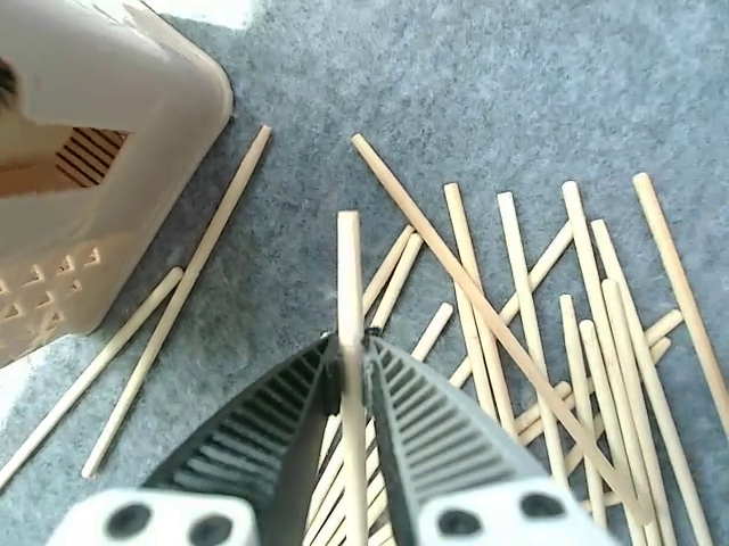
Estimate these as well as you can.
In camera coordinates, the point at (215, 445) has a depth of 4 inches.
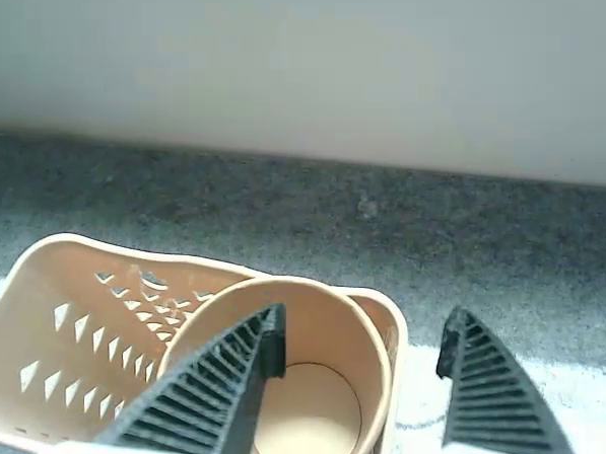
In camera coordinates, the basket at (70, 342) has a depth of 8 inches.
